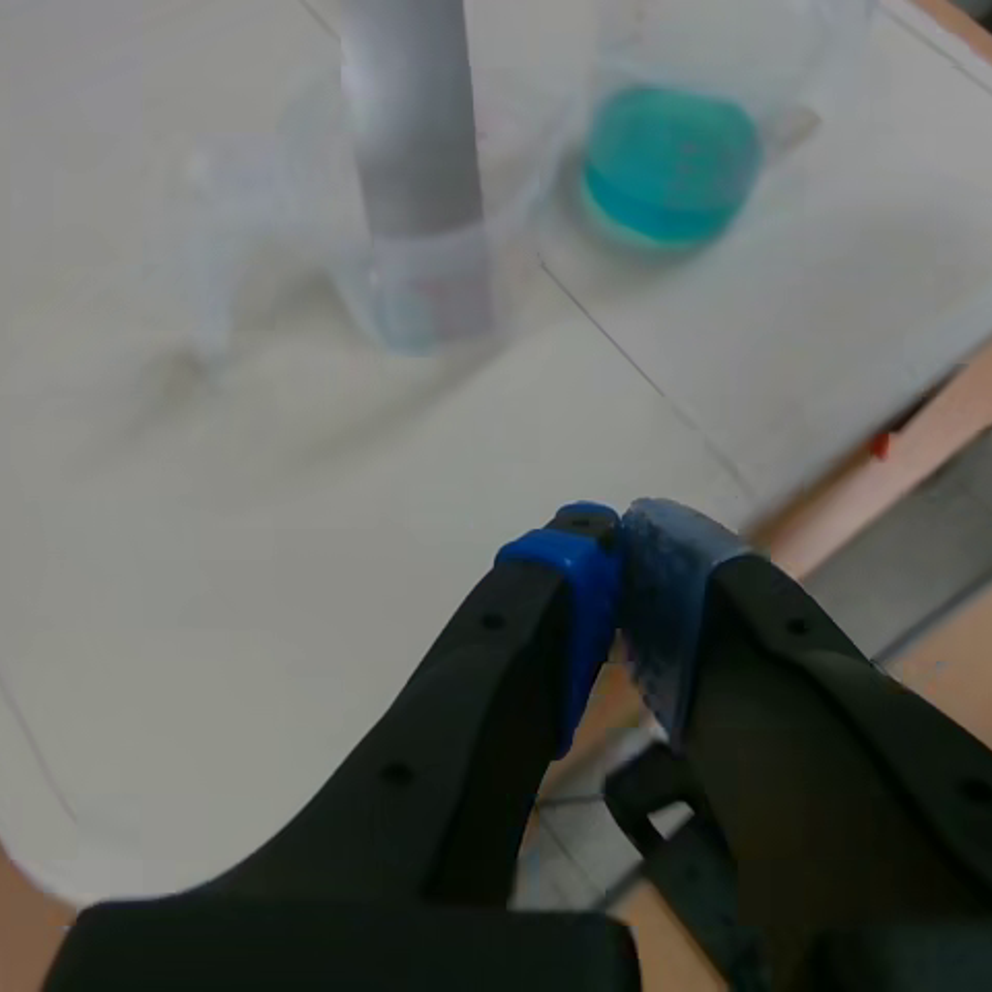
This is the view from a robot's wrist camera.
Measure the width of the solution at 666,166 from the image.
7.1 centimeters
